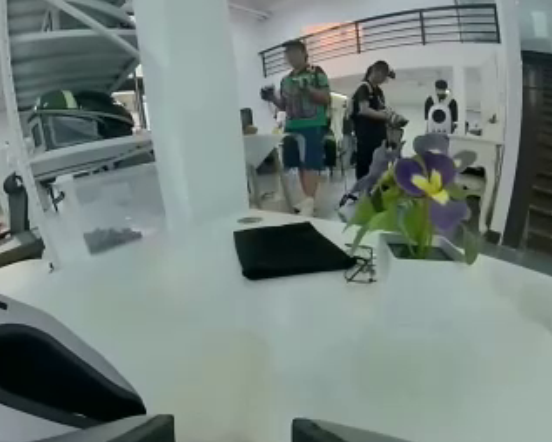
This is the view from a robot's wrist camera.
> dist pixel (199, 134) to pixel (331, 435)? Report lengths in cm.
91.1 centimetres
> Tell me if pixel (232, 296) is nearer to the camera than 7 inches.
Nope
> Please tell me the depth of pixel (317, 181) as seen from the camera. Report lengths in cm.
220.9 centimetres
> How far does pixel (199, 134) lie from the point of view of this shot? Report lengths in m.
0.861 metres
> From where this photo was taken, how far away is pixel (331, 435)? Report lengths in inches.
2.5 inches
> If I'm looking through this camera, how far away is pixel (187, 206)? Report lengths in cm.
87.4 centimetres
